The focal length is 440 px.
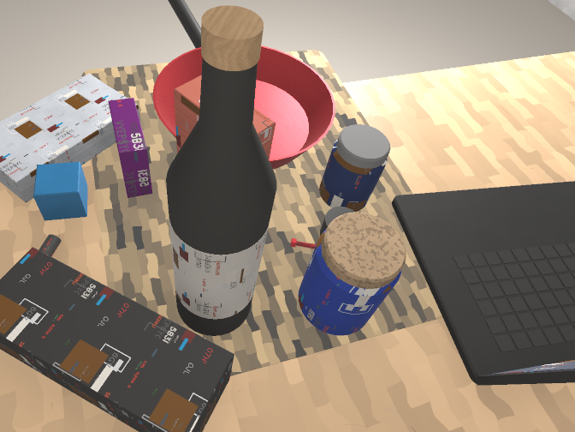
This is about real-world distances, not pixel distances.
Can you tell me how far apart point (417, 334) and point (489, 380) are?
7.5 centimetres

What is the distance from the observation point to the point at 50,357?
322 mm

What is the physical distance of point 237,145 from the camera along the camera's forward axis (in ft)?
0.837

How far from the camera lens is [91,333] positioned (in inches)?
13.31

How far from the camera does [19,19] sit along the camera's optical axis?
1745 mm

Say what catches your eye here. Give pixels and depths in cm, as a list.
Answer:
- box (103, 346): 33.4 cm
- jar (354, 167): 48.4 cm
- bottle (222, 181): 26.4 cm

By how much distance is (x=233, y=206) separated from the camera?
274 millimetres

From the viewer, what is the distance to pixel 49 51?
1.653 m

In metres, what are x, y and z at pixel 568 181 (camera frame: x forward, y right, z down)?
(0.646, 0.389, -0.048)

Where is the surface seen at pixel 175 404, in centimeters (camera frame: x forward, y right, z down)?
(31.9, -8.2, 13.8)

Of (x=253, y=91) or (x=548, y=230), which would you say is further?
(x=548, y=230)

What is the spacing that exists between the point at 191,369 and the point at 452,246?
0.335 meters

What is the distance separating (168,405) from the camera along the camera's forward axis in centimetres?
31.8

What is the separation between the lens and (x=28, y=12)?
1.782 metres

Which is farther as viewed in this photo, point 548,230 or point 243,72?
point 548,230

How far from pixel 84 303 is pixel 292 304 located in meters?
0.204

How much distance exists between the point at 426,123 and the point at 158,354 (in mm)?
517

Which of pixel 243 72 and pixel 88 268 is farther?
pixel 88 268
